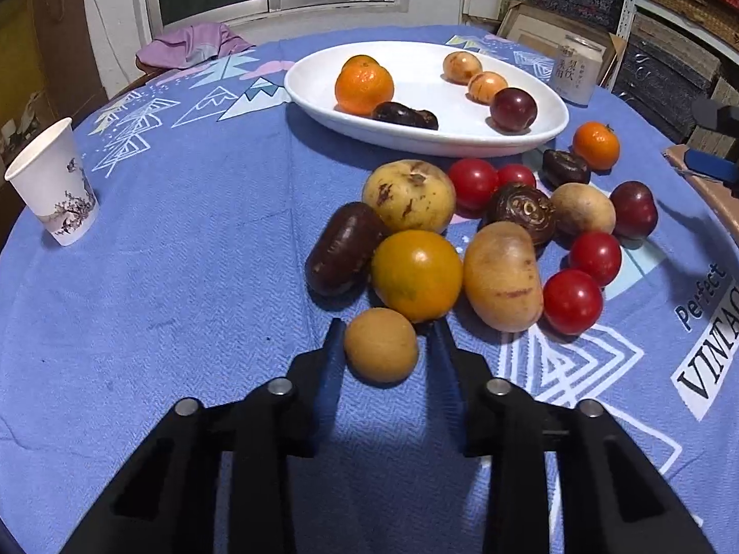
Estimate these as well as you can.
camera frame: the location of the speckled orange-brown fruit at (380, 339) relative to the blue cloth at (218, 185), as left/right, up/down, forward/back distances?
right by 11.2 centimetres, down by 7.5 centimetres and back by 8.4 centimetres
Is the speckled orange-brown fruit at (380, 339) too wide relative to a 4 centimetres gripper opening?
no
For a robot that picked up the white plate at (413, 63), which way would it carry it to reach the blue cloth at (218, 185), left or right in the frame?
left
